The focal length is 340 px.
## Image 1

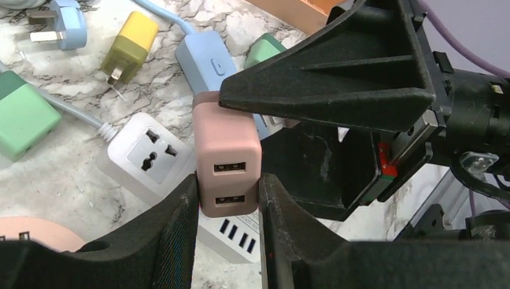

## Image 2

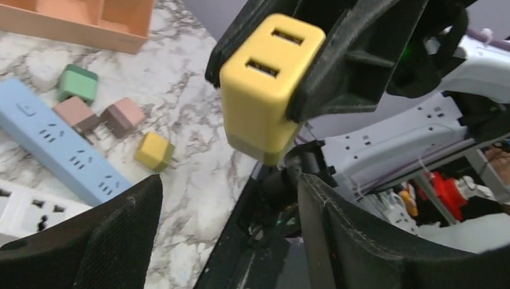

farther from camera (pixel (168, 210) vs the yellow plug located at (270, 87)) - pixel (168, 210)
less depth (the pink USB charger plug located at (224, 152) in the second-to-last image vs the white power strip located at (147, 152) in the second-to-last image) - the pink USB charger plug
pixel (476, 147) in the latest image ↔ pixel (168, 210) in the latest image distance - 64.9 cm
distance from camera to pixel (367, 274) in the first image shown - 3.4 cm
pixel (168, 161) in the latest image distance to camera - 46.9 cm
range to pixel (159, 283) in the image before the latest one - 7.4 cm
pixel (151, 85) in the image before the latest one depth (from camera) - 31.0 cm
